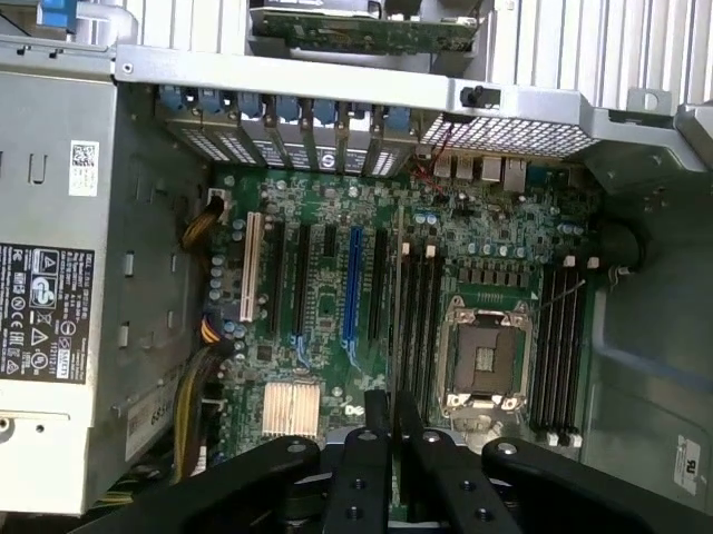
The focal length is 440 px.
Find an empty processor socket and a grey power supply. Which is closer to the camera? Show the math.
Empty processor socket: pixel (481, 358), depth ≈ 36.6 cm
Grey power supply: pixel (55, 278), depth ≈ 20.5 cm
Compare the depths: 20.5 < 36.6
Closer to the camera: grey power supply
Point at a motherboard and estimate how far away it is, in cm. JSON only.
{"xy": [322, 211], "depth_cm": 35.8}
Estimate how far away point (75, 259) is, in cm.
20.6
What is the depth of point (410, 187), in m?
0.362
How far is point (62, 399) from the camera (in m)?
0.208
